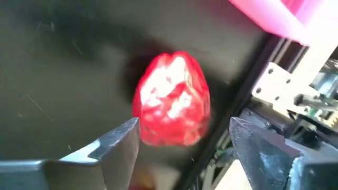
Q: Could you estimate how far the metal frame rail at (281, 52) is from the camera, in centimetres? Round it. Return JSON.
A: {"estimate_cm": 23}
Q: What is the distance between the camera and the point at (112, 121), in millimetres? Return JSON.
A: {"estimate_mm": 191}
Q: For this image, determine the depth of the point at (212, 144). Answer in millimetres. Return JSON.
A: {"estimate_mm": 275}
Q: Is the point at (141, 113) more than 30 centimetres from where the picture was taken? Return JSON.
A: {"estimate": false}
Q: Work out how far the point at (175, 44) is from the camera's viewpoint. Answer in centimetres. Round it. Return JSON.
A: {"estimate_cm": 18}
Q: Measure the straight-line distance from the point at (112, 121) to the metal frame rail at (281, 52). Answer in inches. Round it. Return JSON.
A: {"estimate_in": 9}
